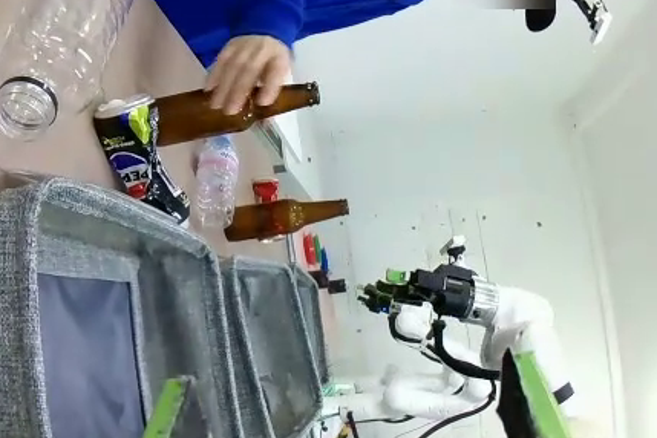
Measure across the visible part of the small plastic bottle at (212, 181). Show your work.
Actual size ≈ 5.3 cm
Endpoints: (196, 181), (236, 181)
Size in pixels = 236 - 196 = 40 px
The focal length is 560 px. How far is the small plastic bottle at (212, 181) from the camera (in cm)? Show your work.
Distance = focal length · actual size / size in pixels = 560 · 5.3 / 40 = 74.2 cm
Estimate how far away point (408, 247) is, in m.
3.644
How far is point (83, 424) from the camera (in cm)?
36.1
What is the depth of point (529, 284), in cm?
345.9
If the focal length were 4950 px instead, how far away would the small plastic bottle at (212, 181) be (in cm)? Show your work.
Distance = focal length · actual size / size in pixels = 4950 · 5.3 / 40 = 655.9 cm
